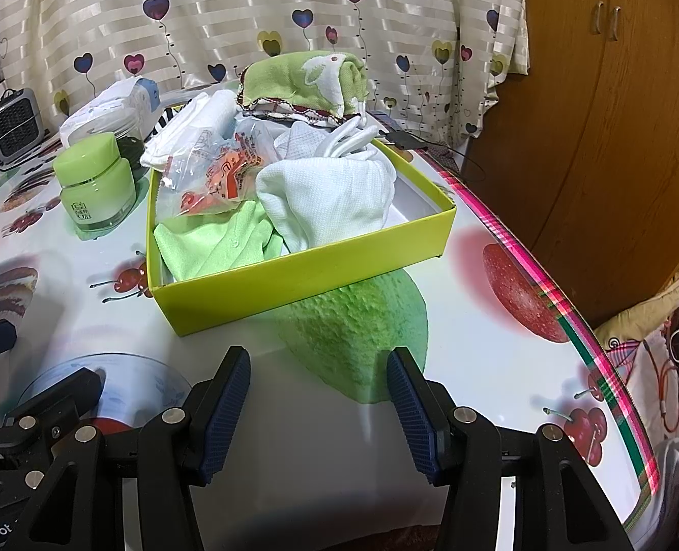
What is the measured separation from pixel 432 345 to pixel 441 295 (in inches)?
1.25

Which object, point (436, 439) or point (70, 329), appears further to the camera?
point (70, 329)

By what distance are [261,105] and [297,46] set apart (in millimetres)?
539

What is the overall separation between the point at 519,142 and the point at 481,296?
2.841 ft

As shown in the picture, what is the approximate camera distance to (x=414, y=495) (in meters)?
0.089

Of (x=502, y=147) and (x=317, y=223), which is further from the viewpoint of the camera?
(x=502, y=147)

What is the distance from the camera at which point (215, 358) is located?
4.86 inches

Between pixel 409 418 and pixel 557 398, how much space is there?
8.5cm

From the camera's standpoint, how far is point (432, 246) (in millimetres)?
162

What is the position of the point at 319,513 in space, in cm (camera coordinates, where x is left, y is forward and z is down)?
(0.5, 8.4, 8.0)

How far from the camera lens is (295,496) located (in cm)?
8.7

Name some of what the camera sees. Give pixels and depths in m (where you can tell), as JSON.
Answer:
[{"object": "green jar", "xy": [94, 185], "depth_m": 0.152}, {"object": "white cloth", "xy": [328, 200], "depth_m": 0.129}, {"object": "wooden cabinet", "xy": [623, 87]}, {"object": "yellow-green box", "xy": [318, 269], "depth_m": 0.134}, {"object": "rolled green towel", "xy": [305, 80], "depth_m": 0.169}, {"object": "light green cloth", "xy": [215, 243], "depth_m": 0.154}]

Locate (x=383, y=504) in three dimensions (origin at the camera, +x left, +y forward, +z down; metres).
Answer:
(-0.017, 0.087, 0.079)

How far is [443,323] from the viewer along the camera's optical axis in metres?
0.142

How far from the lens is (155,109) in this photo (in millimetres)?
313

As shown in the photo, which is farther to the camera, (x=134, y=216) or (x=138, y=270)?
(x=134, y=216)

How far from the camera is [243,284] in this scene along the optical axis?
0.121 m

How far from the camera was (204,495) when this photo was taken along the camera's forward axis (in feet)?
0.271
